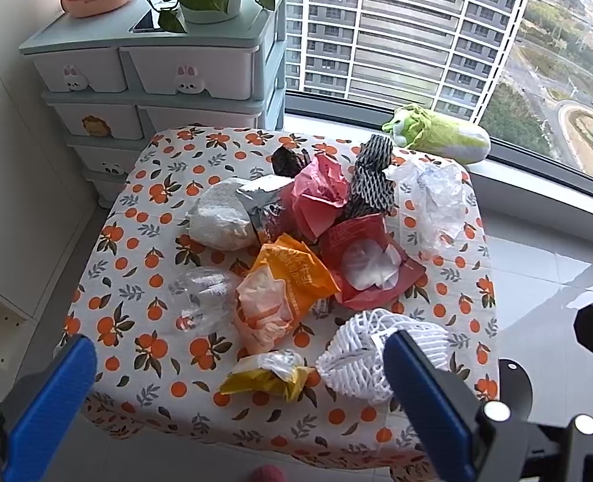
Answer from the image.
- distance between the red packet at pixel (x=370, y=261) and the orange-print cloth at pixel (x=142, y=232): 349 millimeters
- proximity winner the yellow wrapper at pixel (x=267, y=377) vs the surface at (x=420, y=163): The yellow wrapper at pixel (x=267, y=377)
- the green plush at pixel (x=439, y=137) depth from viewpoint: 1208 millimeters
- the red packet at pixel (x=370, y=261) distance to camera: 491 millimeters
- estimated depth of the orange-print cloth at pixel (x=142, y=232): 539 millimeters
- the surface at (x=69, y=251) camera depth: 1197 millimeters
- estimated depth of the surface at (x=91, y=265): 502 millimeters
